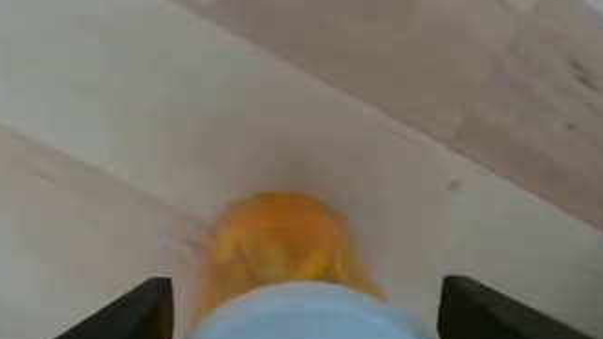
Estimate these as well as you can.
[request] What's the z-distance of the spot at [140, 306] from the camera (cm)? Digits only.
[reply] 8.8
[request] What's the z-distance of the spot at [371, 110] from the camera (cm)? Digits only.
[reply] 14.2
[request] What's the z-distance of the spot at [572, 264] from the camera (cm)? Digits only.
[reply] 15.9
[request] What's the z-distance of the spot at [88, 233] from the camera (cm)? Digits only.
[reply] 14.4
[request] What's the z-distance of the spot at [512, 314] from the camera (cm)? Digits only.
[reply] 8.9
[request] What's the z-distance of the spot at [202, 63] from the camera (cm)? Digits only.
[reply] 13.5
